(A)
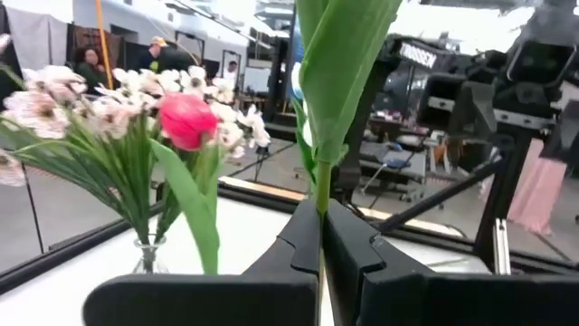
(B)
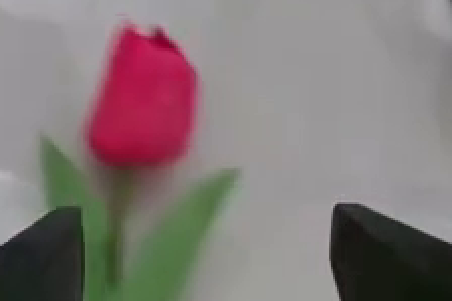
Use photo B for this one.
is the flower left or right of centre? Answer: Left
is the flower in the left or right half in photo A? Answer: Left
